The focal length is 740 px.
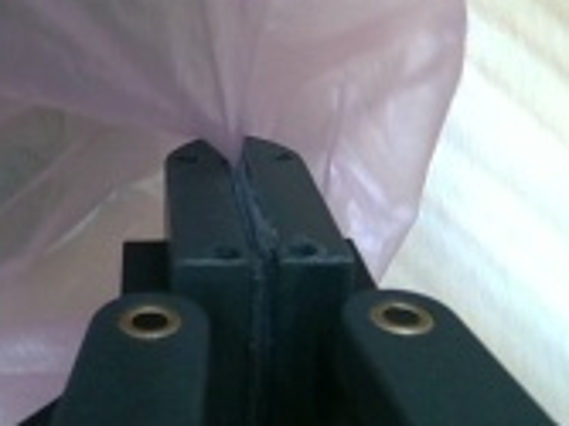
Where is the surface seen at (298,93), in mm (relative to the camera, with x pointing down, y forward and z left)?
(-28, 173, -3)

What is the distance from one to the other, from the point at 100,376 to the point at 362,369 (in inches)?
0.91

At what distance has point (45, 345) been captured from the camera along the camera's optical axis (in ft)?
0.502

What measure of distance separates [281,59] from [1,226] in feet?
0.247

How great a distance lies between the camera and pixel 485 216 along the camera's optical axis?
168 mm

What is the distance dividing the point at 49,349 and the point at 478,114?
0.357ft

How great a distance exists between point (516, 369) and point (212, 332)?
0.094 m

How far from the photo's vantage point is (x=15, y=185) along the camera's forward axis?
0.524 ft

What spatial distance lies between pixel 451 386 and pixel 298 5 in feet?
0.441

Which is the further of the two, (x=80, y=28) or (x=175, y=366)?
(x=80, y=28)

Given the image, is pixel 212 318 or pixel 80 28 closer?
pixel 212 318

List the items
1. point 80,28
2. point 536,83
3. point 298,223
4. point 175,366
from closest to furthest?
1. point 175,366
2. point 298,223
3. point 80,28
4. point 536,83

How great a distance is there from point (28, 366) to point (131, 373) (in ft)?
0.319

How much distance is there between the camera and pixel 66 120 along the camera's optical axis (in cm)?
16.3

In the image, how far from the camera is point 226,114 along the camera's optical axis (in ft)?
0.450

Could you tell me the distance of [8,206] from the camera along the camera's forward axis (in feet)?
0.522

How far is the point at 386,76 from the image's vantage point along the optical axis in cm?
17.7

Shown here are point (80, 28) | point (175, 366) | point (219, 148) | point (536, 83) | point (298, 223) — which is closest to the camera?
point (175, 366)

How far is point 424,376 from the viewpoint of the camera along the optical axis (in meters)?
0.066

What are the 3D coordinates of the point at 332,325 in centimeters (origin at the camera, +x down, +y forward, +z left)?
(1.2, 8.2, -0.5)

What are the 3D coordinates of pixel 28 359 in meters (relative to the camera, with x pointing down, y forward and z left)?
(0.031, 0.151, 0.053)

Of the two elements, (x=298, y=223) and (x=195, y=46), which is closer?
(x=298, y=223)

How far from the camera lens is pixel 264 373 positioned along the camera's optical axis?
0.082 meters
